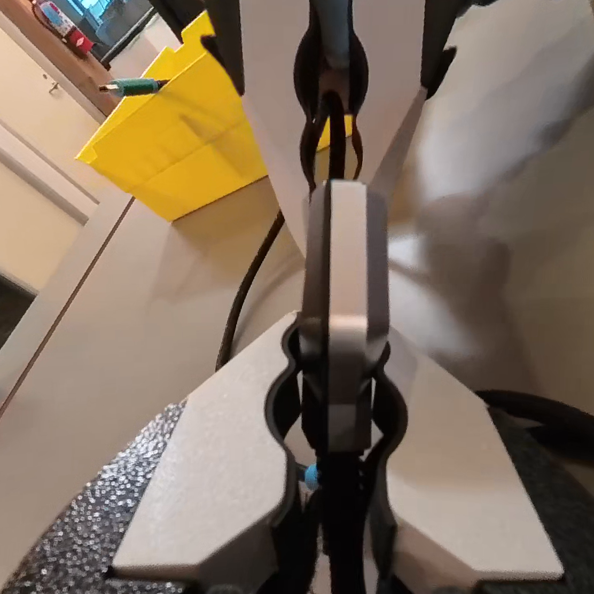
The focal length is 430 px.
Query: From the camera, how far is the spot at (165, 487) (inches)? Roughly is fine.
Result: Approximately 3 in
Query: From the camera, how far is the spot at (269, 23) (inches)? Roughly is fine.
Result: Approximately 7 in
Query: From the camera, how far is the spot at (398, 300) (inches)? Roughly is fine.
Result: Approximately 8 in
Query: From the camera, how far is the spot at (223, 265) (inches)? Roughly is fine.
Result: Approximately 14 in
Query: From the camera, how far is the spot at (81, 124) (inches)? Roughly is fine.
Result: Approximately 197 in
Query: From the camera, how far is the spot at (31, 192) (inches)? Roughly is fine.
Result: Approximately 172 in
